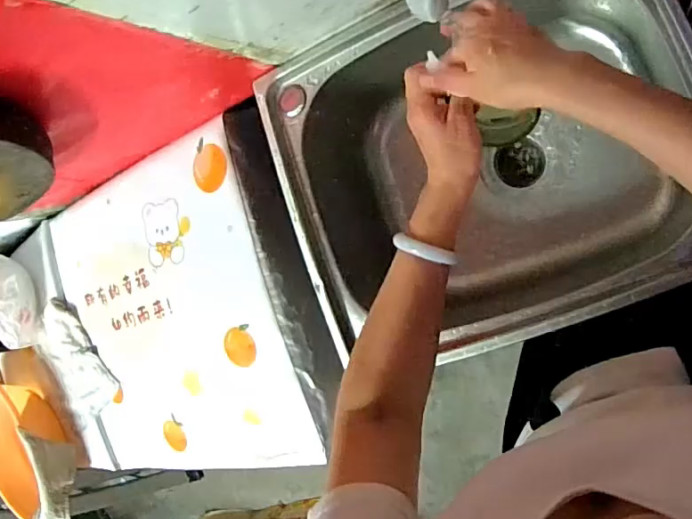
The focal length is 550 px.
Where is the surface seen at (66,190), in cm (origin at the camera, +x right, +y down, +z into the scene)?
(-47.6, -9.8, 83.2)

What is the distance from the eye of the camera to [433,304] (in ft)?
1.46

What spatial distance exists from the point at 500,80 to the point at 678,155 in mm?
134

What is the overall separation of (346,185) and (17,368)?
2.990 ft

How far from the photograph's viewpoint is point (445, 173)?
0.45 m

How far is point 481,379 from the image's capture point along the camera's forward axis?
1.37 metres

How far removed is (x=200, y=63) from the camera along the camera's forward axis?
581 millimetres

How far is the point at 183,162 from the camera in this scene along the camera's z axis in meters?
0.75

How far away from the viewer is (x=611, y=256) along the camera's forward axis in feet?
2.10

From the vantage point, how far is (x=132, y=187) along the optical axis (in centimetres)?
80.8

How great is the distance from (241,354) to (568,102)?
565 millimetres

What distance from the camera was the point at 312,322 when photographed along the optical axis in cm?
71.3

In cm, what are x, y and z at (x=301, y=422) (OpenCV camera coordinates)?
(-6.5, 22.0, 71.6)

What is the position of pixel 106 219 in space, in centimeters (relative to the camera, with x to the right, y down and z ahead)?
(-40.4, -5.4, 85.2)

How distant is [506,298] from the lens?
0.73 m

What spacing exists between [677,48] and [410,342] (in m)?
0.38
